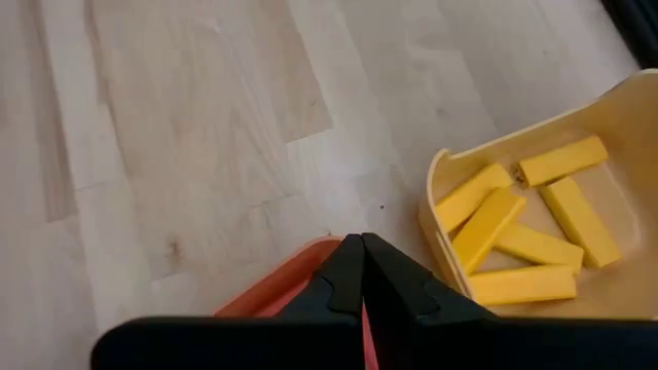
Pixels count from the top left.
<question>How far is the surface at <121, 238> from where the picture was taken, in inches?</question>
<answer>about 10.9 inches</answer>
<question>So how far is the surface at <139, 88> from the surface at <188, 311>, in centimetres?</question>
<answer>about 20.5 centimetres</answer>
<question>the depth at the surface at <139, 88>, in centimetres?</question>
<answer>about 30.5 centimetres</answer>
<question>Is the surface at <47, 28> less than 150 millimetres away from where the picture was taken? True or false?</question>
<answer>false</answer>
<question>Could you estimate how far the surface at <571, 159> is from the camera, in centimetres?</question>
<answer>about 28.1 centimetres</answer>
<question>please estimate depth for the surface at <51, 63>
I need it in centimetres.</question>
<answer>about 31.0 centimetres</answer>
